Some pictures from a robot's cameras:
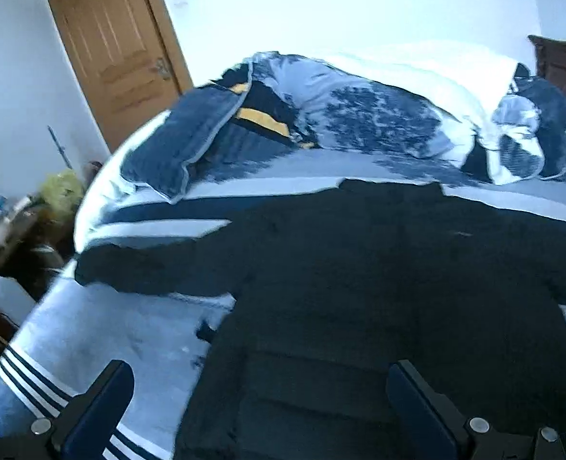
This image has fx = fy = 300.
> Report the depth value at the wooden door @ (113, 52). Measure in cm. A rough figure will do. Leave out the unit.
167
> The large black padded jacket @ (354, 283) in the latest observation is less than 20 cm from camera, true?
Nope.
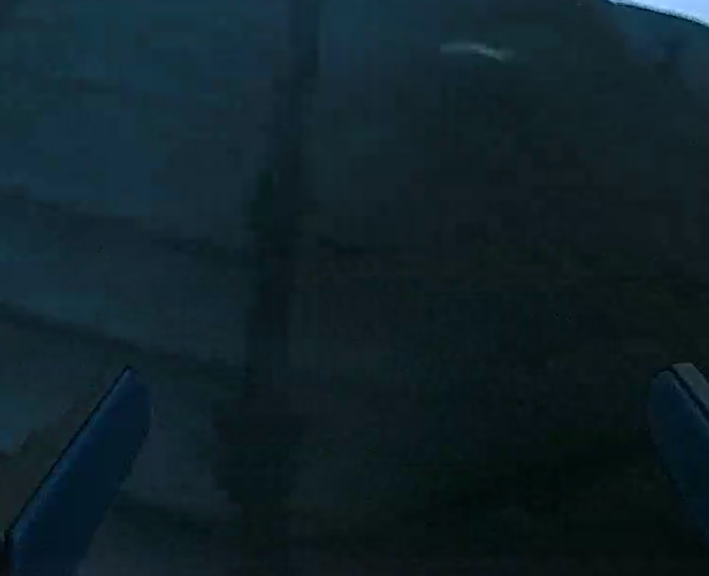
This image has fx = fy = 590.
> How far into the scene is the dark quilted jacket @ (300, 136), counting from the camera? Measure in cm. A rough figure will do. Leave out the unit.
28
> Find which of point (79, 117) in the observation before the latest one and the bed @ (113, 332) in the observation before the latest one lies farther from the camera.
point (79, 117) in the observation before the latest one
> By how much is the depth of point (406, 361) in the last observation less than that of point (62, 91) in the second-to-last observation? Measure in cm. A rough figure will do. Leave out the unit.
150
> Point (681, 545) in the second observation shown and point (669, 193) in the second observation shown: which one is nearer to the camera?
point (681, 545) in the second observation shown
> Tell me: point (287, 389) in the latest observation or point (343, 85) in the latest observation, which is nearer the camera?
point (287, 389) in the latest observation
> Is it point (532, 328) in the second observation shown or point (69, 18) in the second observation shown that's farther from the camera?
point (69, 18) in the second observation shown
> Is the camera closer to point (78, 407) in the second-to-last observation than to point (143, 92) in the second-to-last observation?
Yep.
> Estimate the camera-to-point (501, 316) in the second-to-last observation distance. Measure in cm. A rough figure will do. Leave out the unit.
30
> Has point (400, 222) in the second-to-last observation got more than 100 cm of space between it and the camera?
Nope.
